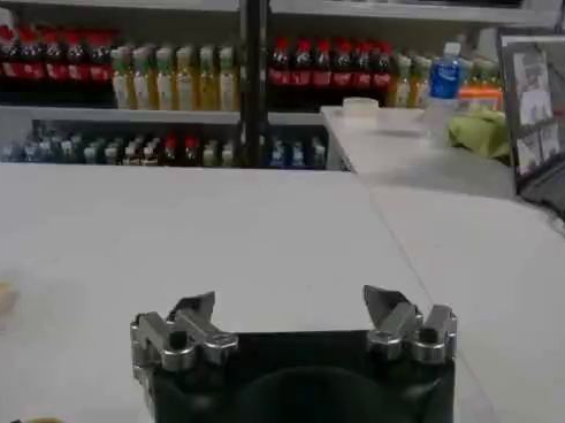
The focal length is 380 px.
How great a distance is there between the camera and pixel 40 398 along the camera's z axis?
0.247 meters

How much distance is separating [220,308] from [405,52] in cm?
145.8

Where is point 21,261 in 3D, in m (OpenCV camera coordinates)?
(-0.267, 0.051, 0.384)

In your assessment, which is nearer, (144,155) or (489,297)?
(489,297)

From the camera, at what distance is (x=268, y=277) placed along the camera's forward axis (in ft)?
1.244

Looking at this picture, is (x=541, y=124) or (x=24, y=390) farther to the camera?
(x=541, y=124)

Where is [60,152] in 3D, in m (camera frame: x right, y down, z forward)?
(-0.809, -0.215, 1.380)

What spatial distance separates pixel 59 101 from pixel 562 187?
57.35 inches

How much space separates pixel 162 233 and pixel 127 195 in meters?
0.132

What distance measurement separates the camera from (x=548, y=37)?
68.5 centimetres

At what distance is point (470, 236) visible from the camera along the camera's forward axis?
1.558ft

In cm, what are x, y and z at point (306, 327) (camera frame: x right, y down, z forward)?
(2.0, 9.7, 31.9)

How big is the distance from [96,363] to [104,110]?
1.219 meters

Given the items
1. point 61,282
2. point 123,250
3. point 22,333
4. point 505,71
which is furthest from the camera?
point 505,71

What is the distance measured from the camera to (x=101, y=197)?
531 millimetres

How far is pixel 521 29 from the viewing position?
607mm

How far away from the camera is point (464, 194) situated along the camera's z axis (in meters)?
0.593

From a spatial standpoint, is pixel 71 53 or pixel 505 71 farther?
pixel 71 53

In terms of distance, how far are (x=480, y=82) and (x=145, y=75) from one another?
1.169 meters

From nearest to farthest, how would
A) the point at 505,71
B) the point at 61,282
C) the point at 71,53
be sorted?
the point at 61,282 → the point at 505,71 → the point at 71,53

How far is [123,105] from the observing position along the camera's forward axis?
1327 mm

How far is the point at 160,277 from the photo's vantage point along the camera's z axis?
372 mm

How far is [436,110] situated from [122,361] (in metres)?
0.831
